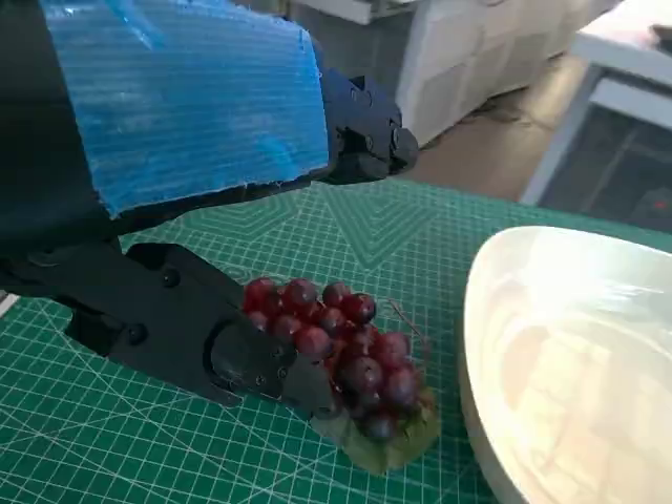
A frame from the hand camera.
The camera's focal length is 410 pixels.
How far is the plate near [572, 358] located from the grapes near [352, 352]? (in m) about 0.176 meters
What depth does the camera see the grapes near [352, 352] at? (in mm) about 212 millimeters
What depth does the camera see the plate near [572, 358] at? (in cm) about 28.6 centimeters
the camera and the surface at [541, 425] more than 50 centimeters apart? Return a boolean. false
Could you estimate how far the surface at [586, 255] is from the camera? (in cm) about 30.0 centimeters
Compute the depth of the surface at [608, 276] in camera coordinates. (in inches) about 12.1 inches
